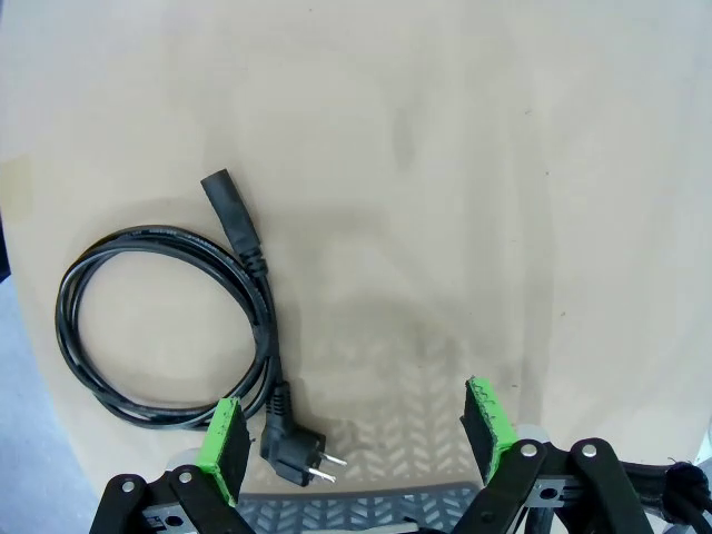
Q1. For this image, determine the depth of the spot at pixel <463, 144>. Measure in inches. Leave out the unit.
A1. 8.2

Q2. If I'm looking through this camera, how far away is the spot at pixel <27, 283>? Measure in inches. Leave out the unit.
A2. 8.7

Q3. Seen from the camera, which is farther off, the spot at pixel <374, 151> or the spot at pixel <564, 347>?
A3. spot at pixel <564, 347>

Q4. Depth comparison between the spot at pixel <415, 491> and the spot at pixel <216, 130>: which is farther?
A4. spot at pixel <415, 491>

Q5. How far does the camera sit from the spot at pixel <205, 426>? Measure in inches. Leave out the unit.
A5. 9.4

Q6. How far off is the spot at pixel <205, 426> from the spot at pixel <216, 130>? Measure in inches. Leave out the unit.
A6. 7.2

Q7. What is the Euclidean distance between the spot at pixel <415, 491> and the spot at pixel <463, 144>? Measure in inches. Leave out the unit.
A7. 9.4

